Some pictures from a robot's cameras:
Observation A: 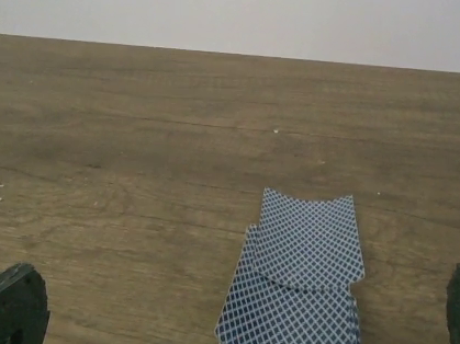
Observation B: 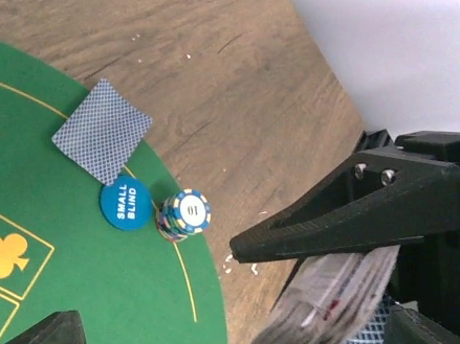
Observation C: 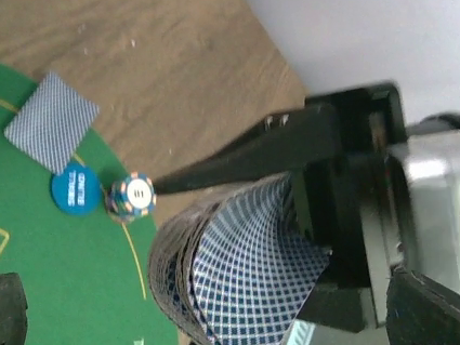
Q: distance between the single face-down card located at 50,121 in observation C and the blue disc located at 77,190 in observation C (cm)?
6.7
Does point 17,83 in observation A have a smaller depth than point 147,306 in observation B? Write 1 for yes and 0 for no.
0
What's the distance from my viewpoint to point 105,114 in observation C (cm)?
43.6
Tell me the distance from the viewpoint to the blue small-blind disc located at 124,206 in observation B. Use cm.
35.3
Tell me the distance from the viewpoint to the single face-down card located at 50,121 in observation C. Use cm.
37.7
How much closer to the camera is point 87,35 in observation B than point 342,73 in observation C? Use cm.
37.9
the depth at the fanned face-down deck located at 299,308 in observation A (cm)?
21.5
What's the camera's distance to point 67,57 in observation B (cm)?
36.6
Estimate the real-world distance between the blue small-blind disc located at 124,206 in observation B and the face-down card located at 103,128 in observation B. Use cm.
7.1
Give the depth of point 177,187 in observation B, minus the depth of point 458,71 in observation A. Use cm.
-7.0
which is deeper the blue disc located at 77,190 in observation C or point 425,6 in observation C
point 425,6 in observation C
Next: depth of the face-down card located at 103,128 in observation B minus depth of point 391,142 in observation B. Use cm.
-40.7
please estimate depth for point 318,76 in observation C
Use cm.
78.8
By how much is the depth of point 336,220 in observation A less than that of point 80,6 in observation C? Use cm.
17.5
